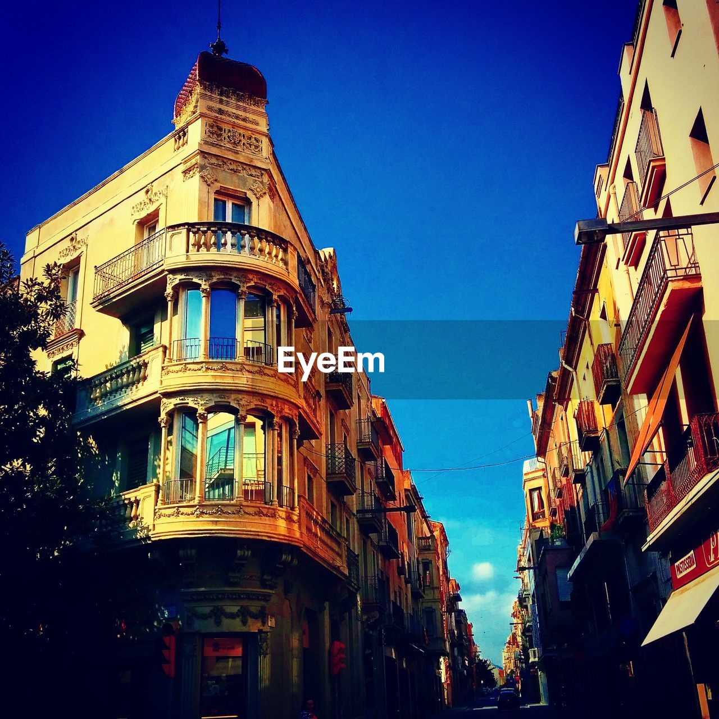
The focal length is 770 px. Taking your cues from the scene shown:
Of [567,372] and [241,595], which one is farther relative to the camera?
[567,372]

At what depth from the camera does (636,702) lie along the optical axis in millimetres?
25047

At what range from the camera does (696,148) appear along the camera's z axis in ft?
46.7

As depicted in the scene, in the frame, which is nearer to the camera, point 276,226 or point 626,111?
point 626,111

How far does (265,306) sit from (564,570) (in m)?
26.8

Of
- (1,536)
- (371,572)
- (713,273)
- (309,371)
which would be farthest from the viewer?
(371,572)

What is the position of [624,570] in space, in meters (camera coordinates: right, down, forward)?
(8.71, 6.95, 25.22)

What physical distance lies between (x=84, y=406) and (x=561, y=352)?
70.1ft

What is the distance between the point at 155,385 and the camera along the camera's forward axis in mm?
19531

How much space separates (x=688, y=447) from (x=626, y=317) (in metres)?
8.04

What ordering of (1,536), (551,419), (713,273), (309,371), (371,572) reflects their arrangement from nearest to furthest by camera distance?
(713,273) < (1,536) < (309,371) < (371,572) < (551,419)

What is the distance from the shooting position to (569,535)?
35.2 meters

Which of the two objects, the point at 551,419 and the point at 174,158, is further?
the point at 551,419

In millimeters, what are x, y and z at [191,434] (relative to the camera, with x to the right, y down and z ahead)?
(-4194, 1876, 19188)

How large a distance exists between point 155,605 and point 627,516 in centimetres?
1319

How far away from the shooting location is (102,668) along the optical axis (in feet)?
62.9

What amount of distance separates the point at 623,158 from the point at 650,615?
13020 mm

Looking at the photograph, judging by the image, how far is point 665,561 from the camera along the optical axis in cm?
1919

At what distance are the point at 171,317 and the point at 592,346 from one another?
52.2 feet

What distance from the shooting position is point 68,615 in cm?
1820

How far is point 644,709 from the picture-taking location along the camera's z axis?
23703mm

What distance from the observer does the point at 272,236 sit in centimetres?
2138

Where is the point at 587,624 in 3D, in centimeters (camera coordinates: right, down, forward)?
(1057, 1229, 3559)
